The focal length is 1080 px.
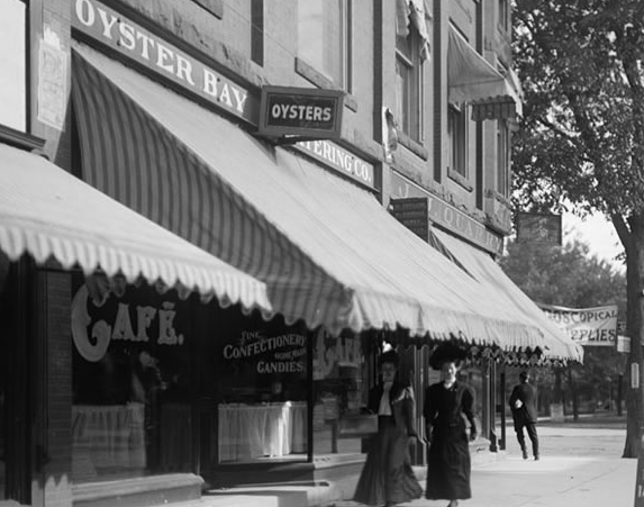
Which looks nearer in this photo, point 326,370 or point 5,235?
point 5,235

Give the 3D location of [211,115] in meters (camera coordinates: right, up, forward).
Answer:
(-1.12, 1.41, 11.04)

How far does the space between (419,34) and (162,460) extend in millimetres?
10153

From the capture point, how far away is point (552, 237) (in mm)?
27029

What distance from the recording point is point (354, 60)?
15.5 metres

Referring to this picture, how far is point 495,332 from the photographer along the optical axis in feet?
40.0

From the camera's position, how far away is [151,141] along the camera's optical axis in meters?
9.07

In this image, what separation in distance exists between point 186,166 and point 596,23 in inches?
751

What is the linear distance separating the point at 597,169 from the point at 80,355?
63.7 feet

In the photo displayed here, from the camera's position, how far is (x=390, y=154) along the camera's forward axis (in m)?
16.3

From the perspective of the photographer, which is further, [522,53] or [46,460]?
[522,53]

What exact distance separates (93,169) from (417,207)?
319 inches

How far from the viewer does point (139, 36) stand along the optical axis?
991 centimetres

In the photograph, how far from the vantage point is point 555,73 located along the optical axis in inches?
1060

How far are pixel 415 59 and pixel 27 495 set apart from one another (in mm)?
12100

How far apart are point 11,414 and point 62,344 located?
2.34 ft

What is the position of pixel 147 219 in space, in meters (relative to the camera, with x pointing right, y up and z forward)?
(-1.31, 0.25, 8.21)

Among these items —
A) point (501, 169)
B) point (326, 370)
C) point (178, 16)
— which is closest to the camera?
point (178, 16)

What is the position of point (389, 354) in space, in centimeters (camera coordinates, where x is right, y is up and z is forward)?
(78, -117, 1241)

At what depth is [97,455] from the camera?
9385mm

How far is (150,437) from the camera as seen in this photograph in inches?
404

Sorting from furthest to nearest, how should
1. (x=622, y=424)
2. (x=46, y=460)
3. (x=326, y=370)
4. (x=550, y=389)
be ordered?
(x=550, y=389), (x=622, y=424), (x=326, y=370), (x=46, y=460)

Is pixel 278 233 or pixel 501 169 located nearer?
pixel 278 233
